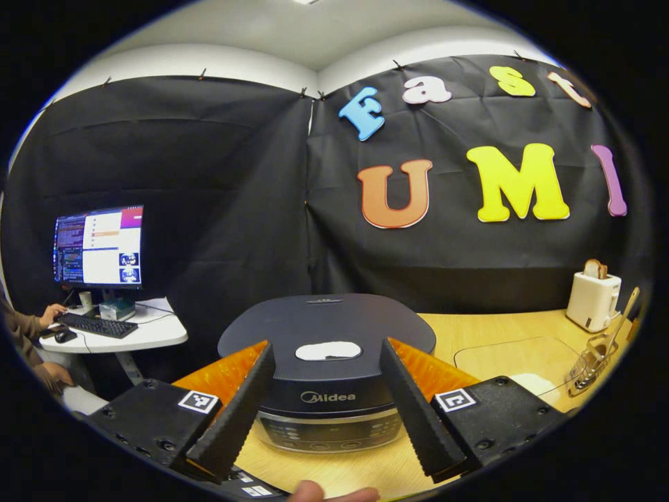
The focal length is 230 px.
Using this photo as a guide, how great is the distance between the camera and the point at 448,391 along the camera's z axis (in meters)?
0.075

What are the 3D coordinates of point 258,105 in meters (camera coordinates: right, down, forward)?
(-0.371, -0.820, 0.824)

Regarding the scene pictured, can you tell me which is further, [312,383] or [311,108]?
[311,108]

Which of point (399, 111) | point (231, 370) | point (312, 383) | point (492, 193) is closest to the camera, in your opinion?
point (231, 370)

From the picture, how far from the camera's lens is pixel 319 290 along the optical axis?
95.7cm

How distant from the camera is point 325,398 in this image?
5.04 inches

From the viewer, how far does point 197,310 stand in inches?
29.87

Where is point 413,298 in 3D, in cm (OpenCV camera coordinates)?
(27.1, 18.2, 70.6)

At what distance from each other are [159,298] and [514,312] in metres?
1.340

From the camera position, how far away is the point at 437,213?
64.3 centimetres

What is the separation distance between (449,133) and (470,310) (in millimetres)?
683

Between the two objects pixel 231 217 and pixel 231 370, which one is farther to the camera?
pixel 231 217

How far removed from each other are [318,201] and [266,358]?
2.854ft

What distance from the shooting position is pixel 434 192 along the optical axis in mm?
649

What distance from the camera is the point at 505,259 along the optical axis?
0.511 metres

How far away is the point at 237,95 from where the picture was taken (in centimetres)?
74.5

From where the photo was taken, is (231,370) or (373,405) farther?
(373,405)

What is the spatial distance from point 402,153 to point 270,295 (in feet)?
2.719

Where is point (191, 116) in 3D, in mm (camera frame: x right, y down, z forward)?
(-617, -665, 634)

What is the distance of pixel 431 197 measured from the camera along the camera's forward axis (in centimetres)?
65.5

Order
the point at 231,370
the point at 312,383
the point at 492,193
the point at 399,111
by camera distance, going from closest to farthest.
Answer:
the point at 231,370, the point at 312,383, the point at 492,193, the point at 399,111

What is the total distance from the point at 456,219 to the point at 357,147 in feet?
1.755

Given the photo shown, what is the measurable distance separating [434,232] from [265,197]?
2.245 ft
